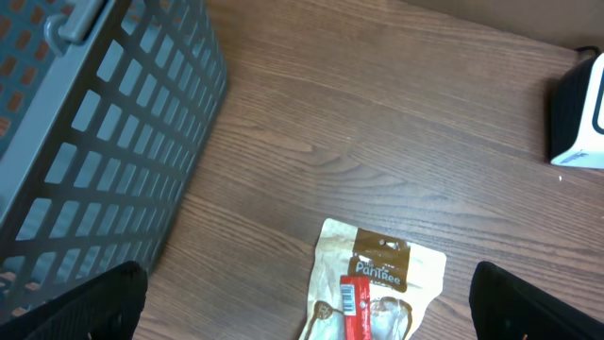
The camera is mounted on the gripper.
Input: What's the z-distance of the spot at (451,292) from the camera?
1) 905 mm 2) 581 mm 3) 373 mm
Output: 3
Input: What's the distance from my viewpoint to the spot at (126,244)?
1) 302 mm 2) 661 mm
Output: 1
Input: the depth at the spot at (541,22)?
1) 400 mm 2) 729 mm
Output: 1
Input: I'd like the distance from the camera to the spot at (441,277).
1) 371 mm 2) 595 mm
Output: 1
